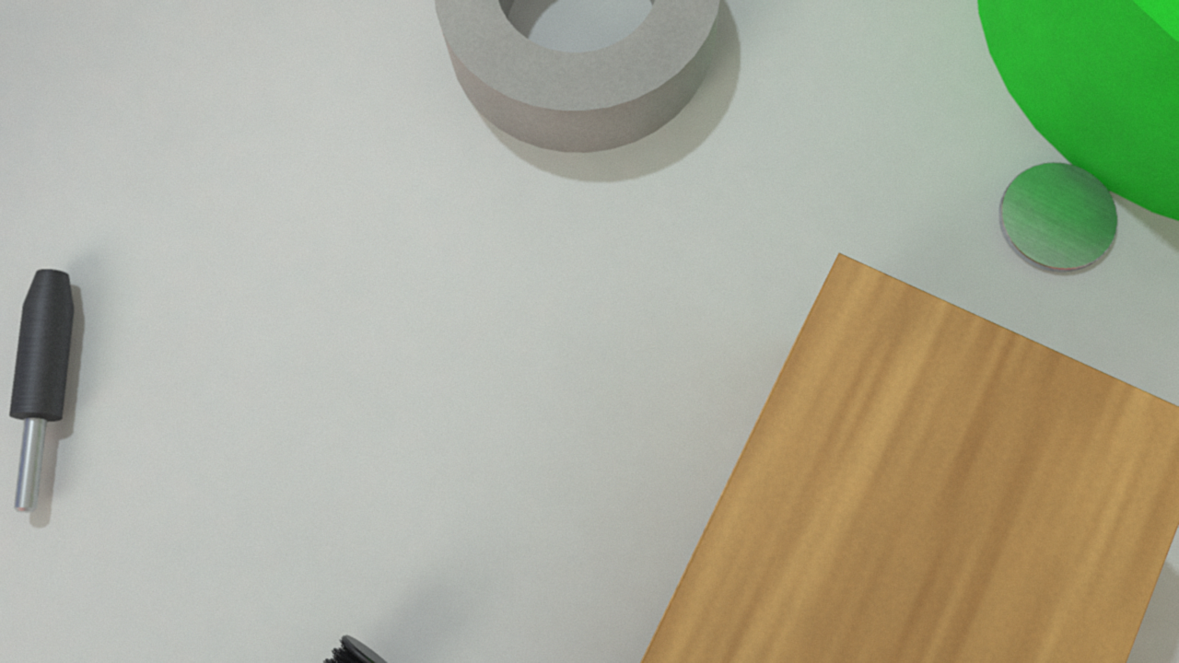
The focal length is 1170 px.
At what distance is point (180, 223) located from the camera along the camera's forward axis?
0.781 ft

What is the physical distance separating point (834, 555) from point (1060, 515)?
3.3 centimetres

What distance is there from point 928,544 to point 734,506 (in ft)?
0.09

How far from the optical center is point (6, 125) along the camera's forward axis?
24.6 centimetres

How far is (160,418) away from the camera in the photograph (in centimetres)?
22.7

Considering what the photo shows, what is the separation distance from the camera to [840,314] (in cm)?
17.5

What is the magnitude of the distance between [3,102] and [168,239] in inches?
1.95

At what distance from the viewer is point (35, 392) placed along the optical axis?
0.722 ft

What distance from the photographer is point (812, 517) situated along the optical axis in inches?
6.58

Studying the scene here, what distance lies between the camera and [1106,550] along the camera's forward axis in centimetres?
16.4

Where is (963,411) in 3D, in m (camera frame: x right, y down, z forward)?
(0.055, 0.012, 0.170)

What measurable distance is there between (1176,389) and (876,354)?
8.4 centimetres

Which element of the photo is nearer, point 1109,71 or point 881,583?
point 881,583

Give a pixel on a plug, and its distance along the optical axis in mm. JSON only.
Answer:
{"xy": [40, 374], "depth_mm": 221}

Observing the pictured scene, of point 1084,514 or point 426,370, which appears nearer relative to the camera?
point 1084,514

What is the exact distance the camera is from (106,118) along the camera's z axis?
0.24 metres

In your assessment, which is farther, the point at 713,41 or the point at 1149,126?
the point at 713,41

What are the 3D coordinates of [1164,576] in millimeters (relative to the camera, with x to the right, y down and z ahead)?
(104, 45, 212)
